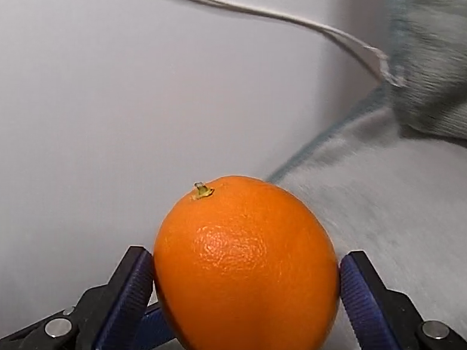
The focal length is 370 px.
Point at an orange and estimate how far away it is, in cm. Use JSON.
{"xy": [244, 260], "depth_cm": 10.4}
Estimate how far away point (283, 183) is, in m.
0.23
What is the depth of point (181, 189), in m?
0.27
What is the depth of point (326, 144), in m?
0.23
